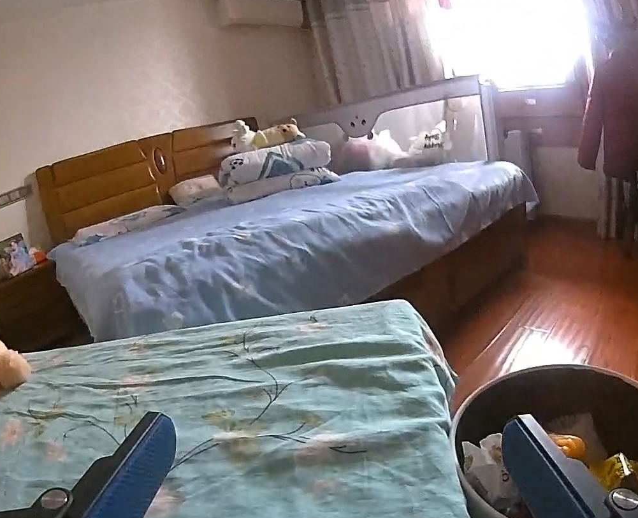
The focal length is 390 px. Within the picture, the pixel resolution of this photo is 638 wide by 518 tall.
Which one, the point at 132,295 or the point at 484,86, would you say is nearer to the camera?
the point at 132,295

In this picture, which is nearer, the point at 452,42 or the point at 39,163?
the point at 39,163

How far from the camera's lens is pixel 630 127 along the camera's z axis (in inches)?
59.81

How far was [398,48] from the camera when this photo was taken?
2.639m

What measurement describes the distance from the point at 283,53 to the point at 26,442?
3520 mm

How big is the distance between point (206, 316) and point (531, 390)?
0.509 metres

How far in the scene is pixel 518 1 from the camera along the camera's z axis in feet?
6.698

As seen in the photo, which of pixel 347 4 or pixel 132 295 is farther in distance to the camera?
pixel 347 4

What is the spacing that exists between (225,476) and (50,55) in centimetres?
289.8

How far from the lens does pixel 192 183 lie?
8.019 feet

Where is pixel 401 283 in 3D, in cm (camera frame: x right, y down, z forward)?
(21.9, 6.4, 102.8)

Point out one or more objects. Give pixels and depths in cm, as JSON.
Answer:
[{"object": "bin", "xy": [604, 406], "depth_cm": 27.2}]

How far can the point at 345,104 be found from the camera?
232.2 cm

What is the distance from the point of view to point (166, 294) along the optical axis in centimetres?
63.4

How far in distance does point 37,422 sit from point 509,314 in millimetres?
1383

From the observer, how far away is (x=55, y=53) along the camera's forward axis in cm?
195.8

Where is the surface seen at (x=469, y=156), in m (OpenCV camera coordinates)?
(0.742, -0.528, 1.825)

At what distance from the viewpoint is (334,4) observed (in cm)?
293.1
